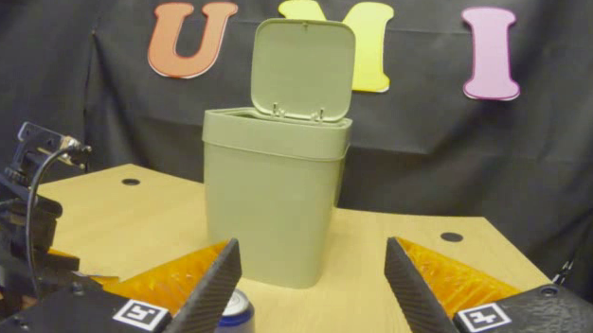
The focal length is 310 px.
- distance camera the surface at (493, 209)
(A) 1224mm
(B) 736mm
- (B)
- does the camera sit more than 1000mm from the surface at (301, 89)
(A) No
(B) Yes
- (A)
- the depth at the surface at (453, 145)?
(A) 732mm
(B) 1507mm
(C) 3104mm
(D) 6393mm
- (A)
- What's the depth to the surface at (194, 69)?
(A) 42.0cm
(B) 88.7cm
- (B)
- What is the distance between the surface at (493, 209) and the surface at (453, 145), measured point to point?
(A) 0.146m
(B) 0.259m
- (B)
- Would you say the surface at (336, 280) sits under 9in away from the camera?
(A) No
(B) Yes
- (A)
